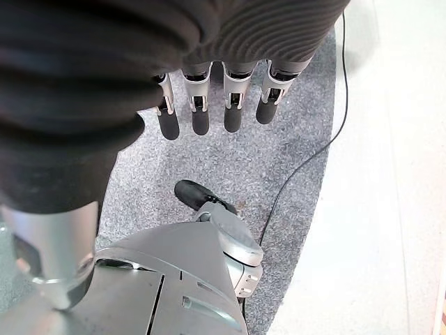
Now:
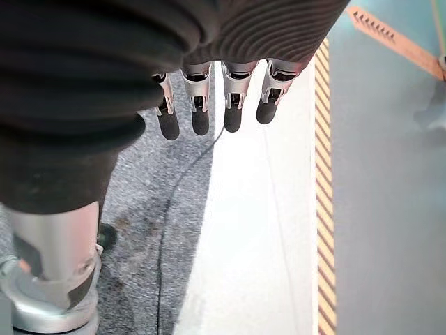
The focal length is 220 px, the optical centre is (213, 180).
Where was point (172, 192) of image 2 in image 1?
[284, 186]
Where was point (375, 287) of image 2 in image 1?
out of view
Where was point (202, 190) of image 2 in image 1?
[314, 187]
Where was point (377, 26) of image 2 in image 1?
out of view
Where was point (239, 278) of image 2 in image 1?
[347, 281]
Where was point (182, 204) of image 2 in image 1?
[293, 198]
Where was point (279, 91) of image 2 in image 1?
on the gripper
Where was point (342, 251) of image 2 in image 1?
out of view
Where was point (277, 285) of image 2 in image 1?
[392, 301]
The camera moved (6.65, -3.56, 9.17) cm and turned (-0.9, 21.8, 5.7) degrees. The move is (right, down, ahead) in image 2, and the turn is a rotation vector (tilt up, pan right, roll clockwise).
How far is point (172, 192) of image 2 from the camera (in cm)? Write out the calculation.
In image 1: (284, 186)
Lens distortion: small
Corrected for the turn = (284, 186) rotated by (0.9, -21.8, -5.7) degrees = (198, 180)
Parallax in x = 198 − 172 = 26 px
Pixels from centre = 198 − 213 = -15 px
Depth = (focal length × move right − pixels from centre × move ahead) / parallax = (220 × 6.65 − (-15) × 9.17) / 26 = (1463 − (-137.55)) / 26 = 1600.55 / 26 = 61.6 cm
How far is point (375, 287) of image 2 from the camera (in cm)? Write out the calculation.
In image 1: out of view, so can't triangulate
Depth by eye ≈ 86.4 cm
